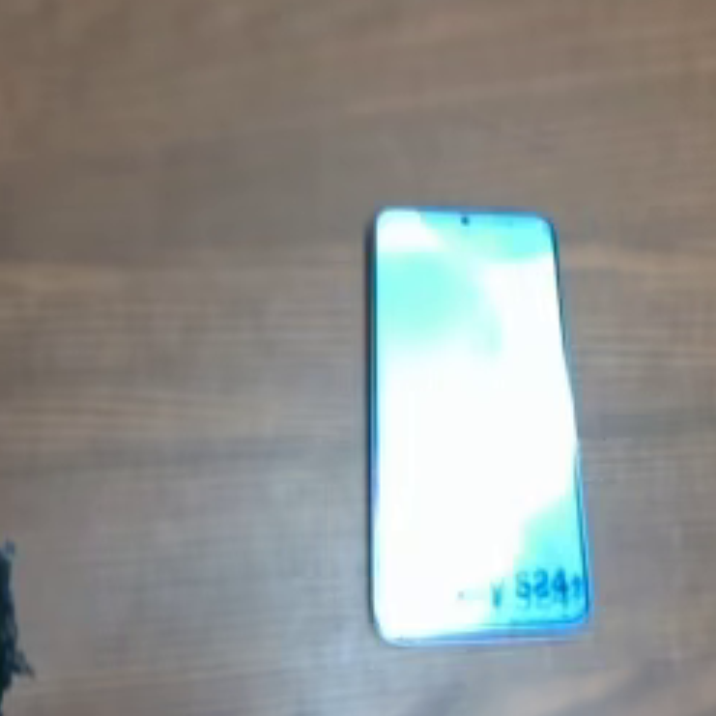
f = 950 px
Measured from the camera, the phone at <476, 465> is 13 in away.
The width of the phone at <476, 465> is 3 in.
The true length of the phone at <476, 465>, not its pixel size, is 6 in.
